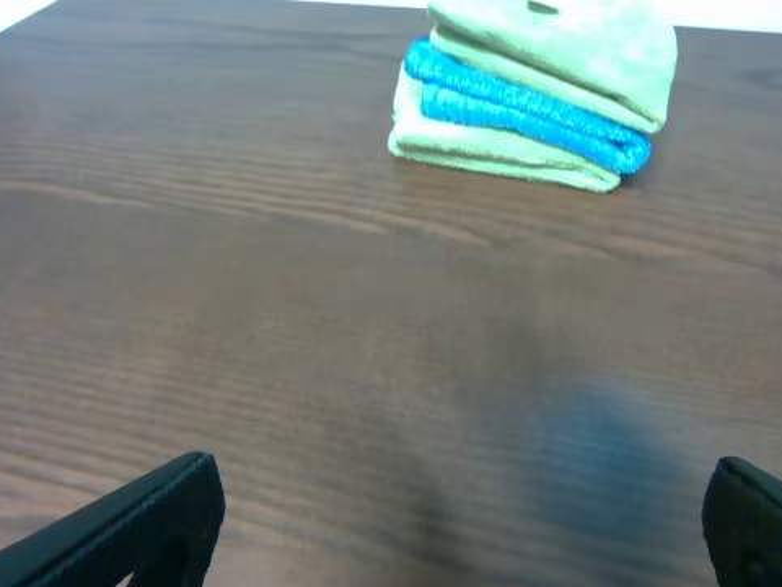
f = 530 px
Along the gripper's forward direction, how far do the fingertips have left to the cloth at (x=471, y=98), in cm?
27.0 cm
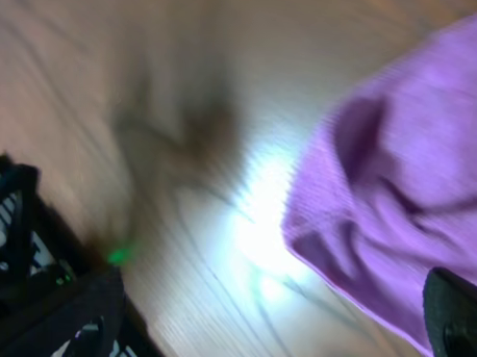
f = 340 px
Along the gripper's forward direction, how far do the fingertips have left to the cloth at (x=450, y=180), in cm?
12.0 cm
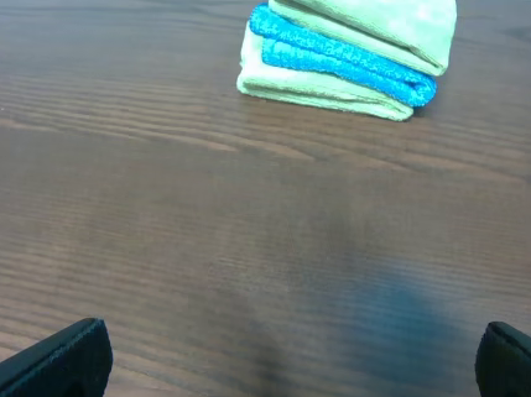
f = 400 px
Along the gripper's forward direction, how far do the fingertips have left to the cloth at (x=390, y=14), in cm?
26.3 cm
